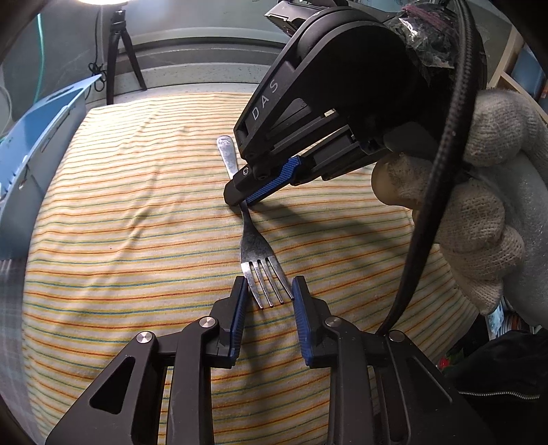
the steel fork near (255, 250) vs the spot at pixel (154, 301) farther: the steel fork near (255, 250)
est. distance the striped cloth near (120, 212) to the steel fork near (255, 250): 11.2cm
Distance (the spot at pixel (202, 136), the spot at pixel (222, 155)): 4.2cm
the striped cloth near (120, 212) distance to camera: 13.5cm
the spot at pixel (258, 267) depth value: 13.3cm
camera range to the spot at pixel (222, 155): 18.8cm
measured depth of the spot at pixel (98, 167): 15.2cm
